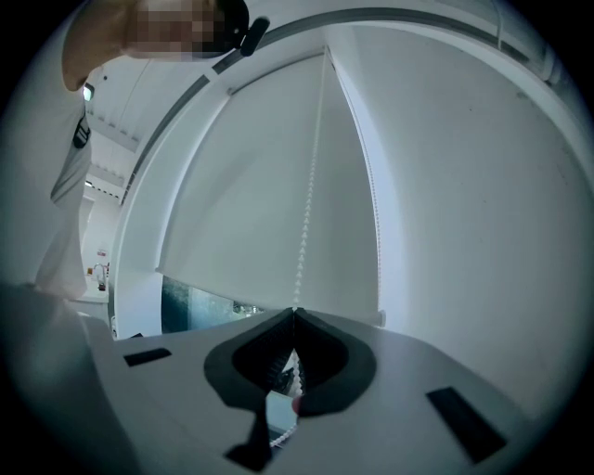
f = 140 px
Operator: What's the distance from my viewpoint to point <173, 198> (inches)?
Robot: 20.3 inches.
Operator: Does point <198, 137> sit beyond the 50 inches mark from the camera? Reply YES or NO.
Robot: NO.
Operator: What's the depth of point <180, 155> in this frame (inches)?
Robot: 20.5 inches.
Operator: Would point <229, 121> be more than 10 inches from the camera in this shot? Reply YES or NO.
Robot: YES.
Operator: Say the depth of point <192, 155>. Answer in inches.
Robot: 22.6 inches.
